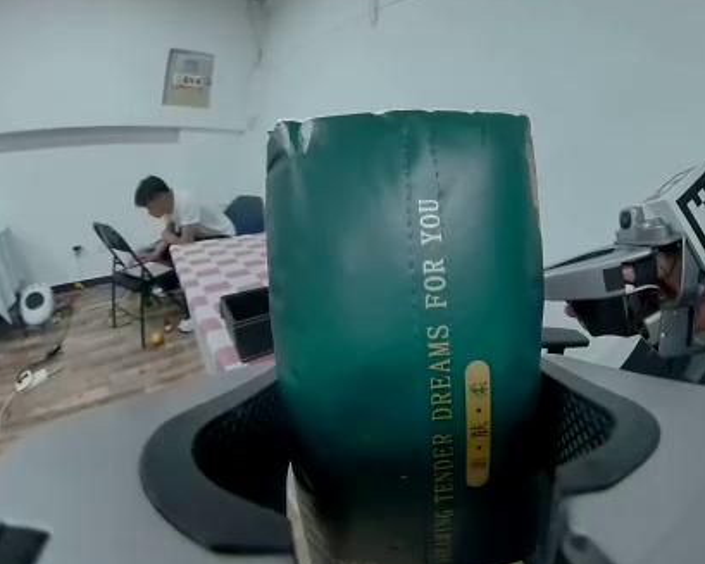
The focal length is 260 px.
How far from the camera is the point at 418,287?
75mm

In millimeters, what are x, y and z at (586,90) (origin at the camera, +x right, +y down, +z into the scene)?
(824, -669, 525)

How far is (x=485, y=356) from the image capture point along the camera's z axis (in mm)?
73

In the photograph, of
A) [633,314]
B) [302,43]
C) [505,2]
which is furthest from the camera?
[302,43]

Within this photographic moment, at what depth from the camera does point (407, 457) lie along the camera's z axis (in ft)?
0.285

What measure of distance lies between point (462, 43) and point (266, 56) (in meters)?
2.255

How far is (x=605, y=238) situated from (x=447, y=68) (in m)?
1.035

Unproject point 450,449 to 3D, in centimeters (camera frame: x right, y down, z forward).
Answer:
(3.1, 6.0, 8.2)

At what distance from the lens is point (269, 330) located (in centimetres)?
53.7

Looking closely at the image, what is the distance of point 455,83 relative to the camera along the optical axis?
0.892 metres

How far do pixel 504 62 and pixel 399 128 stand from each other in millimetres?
1208

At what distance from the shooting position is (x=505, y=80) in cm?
73.1

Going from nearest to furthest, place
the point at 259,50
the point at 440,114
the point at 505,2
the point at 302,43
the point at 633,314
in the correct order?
1. the point at 440,114
2. the point at 633,314
3. the point at 505,2
4. the point at 302,43
5. the point at 259,50

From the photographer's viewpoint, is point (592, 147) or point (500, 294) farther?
point (592, 147)

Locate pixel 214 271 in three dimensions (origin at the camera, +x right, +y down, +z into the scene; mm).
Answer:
(-498, -24, 929)

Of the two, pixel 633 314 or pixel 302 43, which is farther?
pixel 302 43

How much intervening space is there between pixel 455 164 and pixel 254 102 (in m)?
3.131

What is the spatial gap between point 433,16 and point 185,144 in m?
2.527

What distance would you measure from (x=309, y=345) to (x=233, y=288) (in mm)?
813

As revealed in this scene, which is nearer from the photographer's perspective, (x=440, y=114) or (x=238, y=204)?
(x=440, y=114)

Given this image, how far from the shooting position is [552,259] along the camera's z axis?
0.842 m

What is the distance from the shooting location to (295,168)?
0.256 feet

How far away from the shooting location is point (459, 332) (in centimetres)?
7.4
